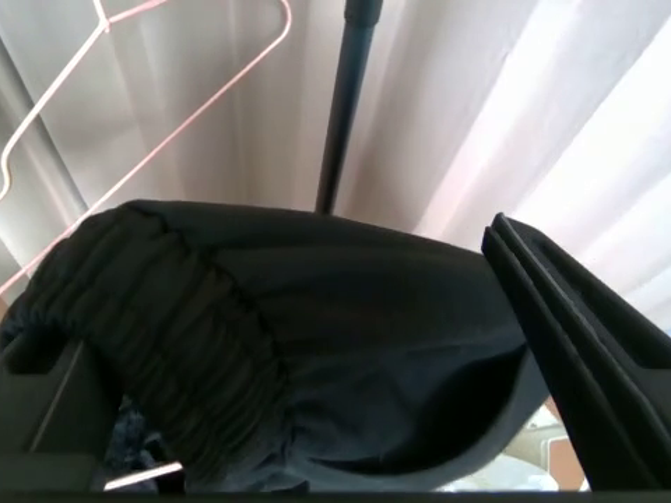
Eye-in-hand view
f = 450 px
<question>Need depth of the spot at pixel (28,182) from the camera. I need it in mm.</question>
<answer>835 mm</answer>
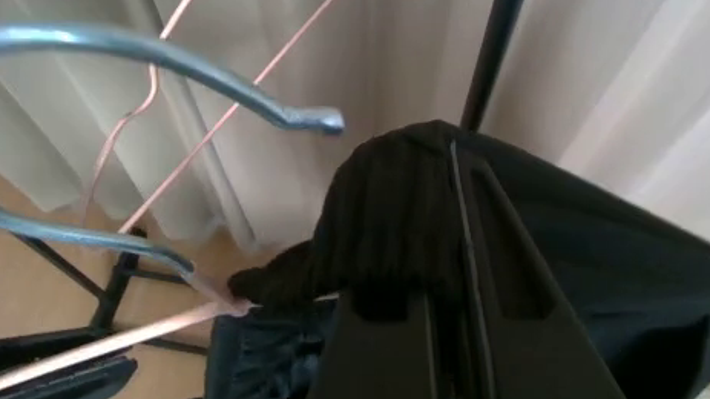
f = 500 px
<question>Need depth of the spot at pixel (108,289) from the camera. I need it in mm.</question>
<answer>1333 mm</answer>
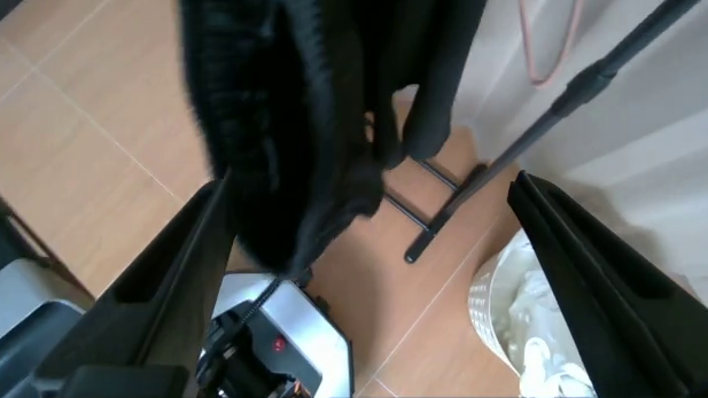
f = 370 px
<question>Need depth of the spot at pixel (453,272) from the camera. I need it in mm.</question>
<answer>1191 mm</answer>
